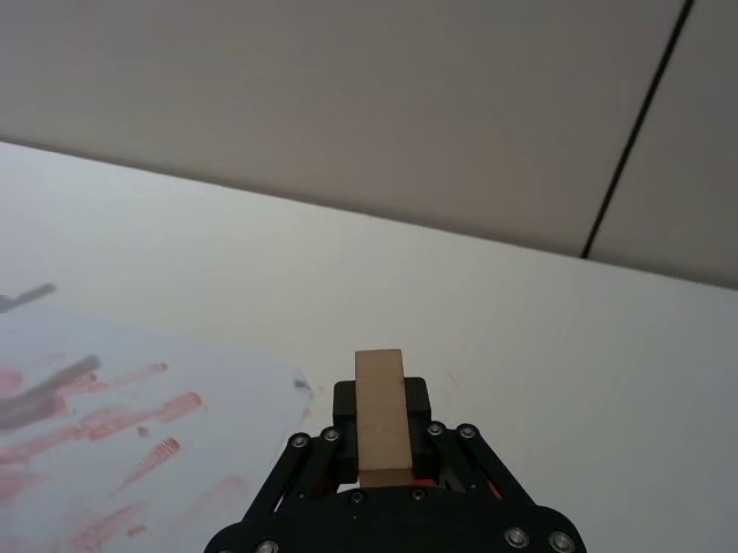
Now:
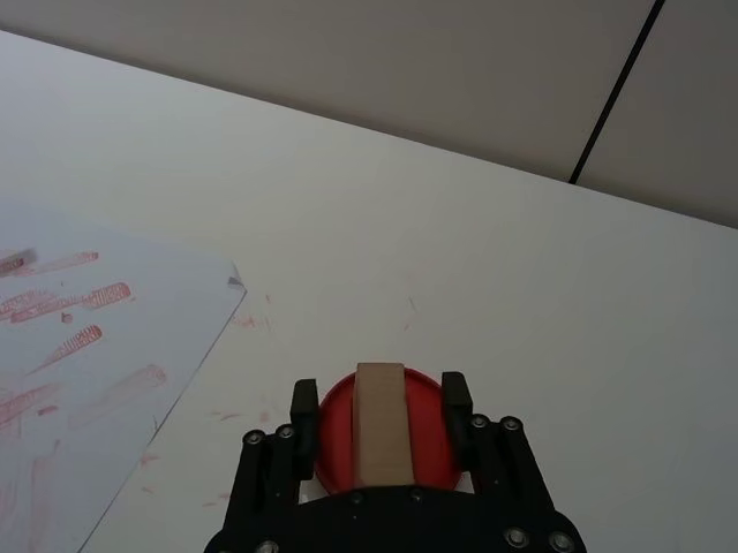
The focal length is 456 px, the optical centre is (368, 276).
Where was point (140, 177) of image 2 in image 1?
[193, 286]
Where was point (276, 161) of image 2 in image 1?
[317, 260]
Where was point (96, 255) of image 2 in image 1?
[164, 366]
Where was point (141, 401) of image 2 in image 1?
[227, 512]
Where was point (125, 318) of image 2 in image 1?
[198, 427]
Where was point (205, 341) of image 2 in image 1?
[279, 444]
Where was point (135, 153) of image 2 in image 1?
[185, 263]
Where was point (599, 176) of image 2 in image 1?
[610, 248]
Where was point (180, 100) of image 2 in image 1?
[219, 208]
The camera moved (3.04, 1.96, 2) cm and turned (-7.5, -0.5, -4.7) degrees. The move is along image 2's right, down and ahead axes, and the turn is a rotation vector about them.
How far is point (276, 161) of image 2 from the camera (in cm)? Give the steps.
Match in image 1: (317, 260)
Lens distortion: small
With the camera's turn undone = (317, 260) rotated by (7.5, 0.5, 4.7) degrees = (324, 196)
Disparity in x = 324 - 276 = 48 px
Pixels from centre = 324 - 368 = -44 px
Depth = (focal length × move right - pixels from centre × move ahead) / disparity = (456 × 3.04 - (-44) × 2) / 48 = (1386.24 - (-88)) / 48 = 1474.24 / 48 = 30.7 cm
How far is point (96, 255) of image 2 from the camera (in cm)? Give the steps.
Match in image 1: (164, 366)
Lens distortion: small
With the camera's turn undone = (164, 366) rotated by (7.5, 0.5, 4.7) degrees = (168, 289)
Disparity in x = 168 - 96 = 72 px
Pixels from centre = 168 - 368 = -200 px
Depth = (focal length × move right - pixels from centre × move ahead) / disparity = (456 × 3.04 - (-200) × 2) / 72 = (1386.24 - (-400)) / 72 = 1786.24 / 72 = 24.8 cm
